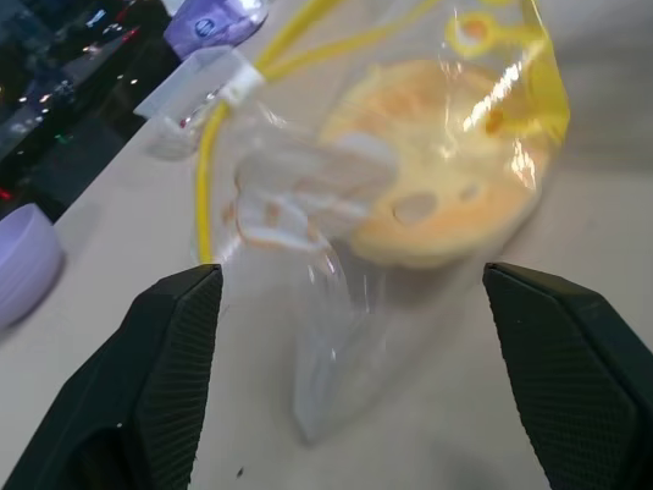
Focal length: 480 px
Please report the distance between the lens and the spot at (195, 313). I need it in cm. Close to 8.3 cm.
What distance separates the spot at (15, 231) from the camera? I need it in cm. The camera is 43.9 cm from the spot at (15, 231).
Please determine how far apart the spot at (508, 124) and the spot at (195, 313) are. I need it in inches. approx 5.6 in
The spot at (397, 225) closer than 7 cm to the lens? No.
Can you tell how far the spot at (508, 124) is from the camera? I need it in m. About 0.179 m.
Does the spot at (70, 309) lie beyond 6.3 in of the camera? Yes.
